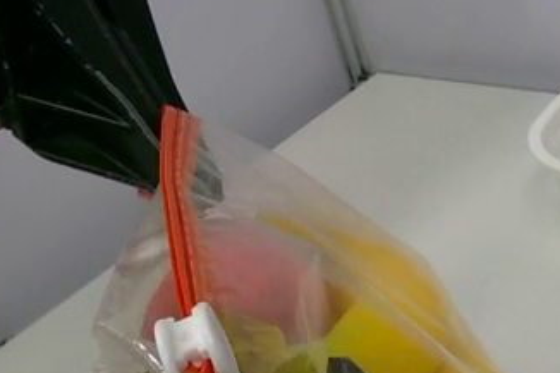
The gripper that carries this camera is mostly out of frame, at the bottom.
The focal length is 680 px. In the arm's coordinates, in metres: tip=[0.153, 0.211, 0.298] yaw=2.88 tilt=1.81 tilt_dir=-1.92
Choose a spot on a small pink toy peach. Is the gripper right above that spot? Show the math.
Small pink toy peach: at (248, 284)
Going straight down, the gripper lands: below the picture
Gap right in the picture ≈ -0.003 m
Gap up in the picture ≈ 0.027 m
Picture right, in the arm's axes = (cos(yaw), sin(yaw)) = (cos(2.88), sin(2.88)) = (-0.966, 0.259)
Picture up, in the arm's axes = (-sin(yaw), cos(yaw)) = (-0.259, -0.966)
Move = gap right × picture right + gap up × picture up = -0.003 × (-0.966, 0.259) + 0.027 × (-0.259, -0.966) = (-0.004, -0.027) m
Target = tip + move = (0.153, 0.211) + (-0.004, -0.027) = (0.149, 0.184) m
Length of the move = √((-0.004)² + (-0.027)²) = 0.027 m
Lined up (within 0.02 m)? 0.027 ≥ 0.02, so no
